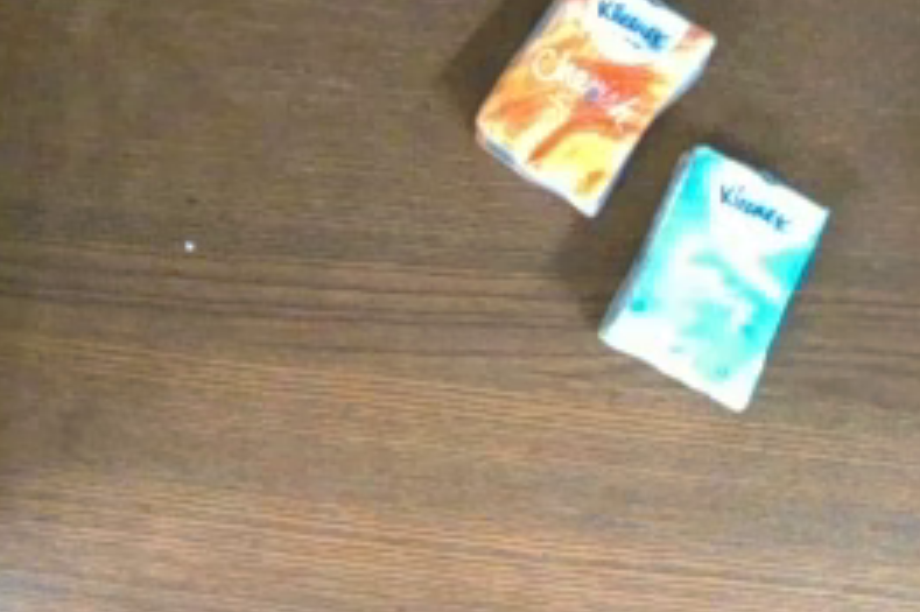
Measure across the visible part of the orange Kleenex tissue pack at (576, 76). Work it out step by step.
Actual size ≈ 5.0 cm
Opposite edges: (528, 43), (646, 125)
Size in pixels = √((646 - 528)² + (125 - 43)²) = 144 px
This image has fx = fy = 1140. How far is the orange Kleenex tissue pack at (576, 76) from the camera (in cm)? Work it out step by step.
Distance = focal length · actual size / size in pixels = 1140 · 5.0 / 144 = 39.6 cm
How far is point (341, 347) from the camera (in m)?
0.40
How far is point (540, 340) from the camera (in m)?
0.40
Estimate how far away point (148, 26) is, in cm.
42.3
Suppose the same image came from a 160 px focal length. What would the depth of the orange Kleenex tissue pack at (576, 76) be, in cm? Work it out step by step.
Distance = focal length · actual size / size in pixels = 160 · 5.0 / 144 = 5.6 cm
